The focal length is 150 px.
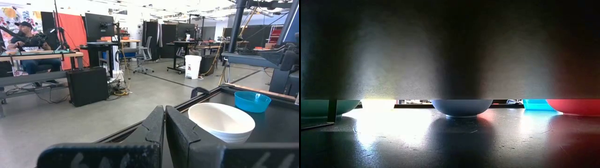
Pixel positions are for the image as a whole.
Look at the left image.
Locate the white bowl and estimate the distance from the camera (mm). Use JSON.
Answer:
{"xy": [224, 121], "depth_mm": 406}

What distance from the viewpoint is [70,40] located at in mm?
3537

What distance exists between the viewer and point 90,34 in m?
2.804

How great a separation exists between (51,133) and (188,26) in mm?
4281

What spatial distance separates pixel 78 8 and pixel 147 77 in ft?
8.716

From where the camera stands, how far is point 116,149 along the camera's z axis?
0.114 ft

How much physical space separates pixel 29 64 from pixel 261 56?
110.09 inches

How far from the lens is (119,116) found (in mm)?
2189

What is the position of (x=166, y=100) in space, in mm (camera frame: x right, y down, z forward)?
(285, 263, 2759)

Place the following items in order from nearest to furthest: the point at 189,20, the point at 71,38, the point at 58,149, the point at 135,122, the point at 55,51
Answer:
the point at 58,149 → the point at 135,122 → the point at 55,51 → the point at 71,38 → the point at 189,20

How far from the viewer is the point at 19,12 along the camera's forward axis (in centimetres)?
369.5

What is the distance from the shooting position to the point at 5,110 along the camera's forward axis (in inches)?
90.68

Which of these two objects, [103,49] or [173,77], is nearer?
[103,49]

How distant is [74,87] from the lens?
2.318 m

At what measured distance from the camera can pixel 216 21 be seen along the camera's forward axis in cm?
518.5

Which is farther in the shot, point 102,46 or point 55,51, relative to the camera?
point 102,46

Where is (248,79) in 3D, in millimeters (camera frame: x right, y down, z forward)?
(2575, -160, 3964)

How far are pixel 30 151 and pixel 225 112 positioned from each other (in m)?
1.866
